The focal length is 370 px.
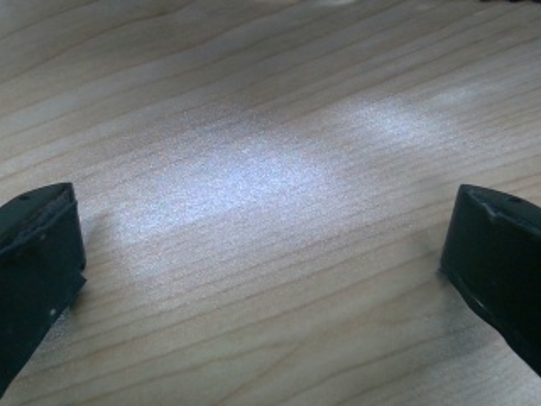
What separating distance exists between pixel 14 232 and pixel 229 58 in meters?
0.079

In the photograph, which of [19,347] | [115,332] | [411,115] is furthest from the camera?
[411,115]

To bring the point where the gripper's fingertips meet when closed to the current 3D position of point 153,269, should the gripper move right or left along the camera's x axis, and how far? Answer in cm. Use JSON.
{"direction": "left", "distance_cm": 3.1}

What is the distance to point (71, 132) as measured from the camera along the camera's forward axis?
0.333 feet

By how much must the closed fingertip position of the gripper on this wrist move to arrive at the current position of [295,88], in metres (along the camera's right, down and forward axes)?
(0.007, -0.037, 0.000)

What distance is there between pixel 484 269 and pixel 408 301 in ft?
0.083

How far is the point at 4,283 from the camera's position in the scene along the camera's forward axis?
5.8cm

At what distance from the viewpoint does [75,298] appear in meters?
0.088

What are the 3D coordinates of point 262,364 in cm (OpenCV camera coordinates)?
(-0.2, 4.0, 9.0)

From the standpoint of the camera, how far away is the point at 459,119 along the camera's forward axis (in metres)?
0.114

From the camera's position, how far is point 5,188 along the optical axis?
9.5 cm

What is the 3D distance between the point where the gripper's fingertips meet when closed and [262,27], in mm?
59

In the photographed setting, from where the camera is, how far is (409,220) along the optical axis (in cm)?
10.4

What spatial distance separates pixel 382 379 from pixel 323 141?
64 mm

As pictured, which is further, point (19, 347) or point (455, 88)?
point (455, 88)

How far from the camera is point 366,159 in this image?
108 mm

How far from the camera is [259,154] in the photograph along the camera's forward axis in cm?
10.5

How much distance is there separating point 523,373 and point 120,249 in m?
0.106

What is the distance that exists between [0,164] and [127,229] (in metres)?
0.042

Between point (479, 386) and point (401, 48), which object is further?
point (401, 48)

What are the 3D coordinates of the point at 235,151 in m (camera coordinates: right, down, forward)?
(-0.010, -0.015, 0.105)

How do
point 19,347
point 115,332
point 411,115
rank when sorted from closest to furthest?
point 19,347 < point 115,332 < point 411,115

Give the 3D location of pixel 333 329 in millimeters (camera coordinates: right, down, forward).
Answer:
(16, 32, 94)

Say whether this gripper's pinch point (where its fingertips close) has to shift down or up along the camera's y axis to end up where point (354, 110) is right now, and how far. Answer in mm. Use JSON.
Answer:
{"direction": "up", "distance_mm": 30}

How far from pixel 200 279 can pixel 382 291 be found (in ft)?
0.155

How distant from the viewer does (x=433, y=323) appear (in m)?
0.096

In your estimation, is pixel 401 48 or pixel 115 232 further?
pixel 401 48
